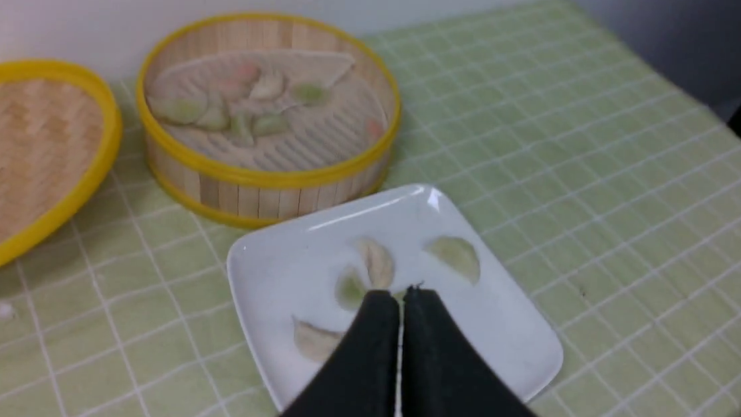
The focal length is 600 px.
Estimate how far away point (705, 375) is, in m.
0.541
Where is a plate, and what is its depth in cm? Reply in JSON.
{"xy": [281, 270], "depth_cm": 52.8}
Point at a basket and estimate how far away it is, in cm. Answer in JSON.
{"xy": [261, 192], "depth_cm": 52.6}
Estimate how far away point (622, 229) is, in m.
0.653
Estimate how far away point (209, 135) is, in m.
0.585
